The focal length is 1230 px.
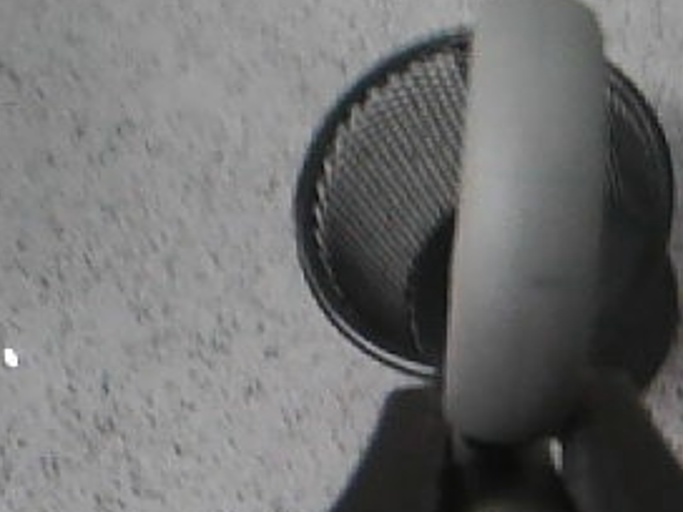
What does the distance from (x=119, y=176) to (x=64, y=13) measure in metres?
0.071

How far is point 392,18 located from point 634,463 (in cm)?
33.0

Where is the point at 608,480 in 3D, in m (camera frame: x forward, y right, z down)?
(0.092, 0.020, 0.017)

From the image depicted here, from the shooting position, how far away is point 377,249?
0.338 m

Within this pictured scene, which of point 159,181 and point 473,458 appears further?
point 159,181

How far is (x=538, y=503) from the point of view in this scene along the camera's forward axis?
0.096 m

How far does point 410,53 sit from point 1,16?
0.211 metres

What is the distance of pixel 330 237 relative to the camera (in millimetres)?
295

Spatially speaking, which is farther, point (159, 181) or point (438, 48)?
point (159, 181)

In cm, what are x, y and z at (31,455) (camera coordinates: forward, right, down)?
(39.4, -9.1, 5.9)

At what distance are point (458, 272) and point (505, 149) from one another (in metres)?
0.010

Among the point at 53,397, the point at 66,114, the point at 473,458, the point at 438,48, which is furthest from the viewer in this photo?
the point at 66,114

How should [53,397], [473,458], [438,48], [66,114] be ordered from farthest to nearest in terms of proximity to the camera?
[66,114] > [53,397] > [438,48] > [473,458]

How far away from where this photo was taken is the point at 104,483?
0.385 m

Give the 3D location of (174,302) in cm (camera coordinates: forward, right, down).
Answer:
(39.8, -5.1, 1.4)

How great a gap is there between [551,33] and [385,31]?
322 mm

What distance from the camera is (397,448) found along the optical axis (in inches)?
3.95

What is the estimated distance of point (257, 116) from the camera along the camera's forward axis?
0.412 m

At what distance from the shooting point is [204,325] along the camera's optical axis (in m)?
0.393

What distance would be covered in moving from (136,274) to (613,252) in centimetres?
17.7

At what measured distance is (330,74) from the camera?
40.9 cm

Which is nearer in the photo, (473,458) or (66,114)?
(473,458)

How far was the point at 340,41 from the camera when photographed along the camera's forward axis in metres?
0.413
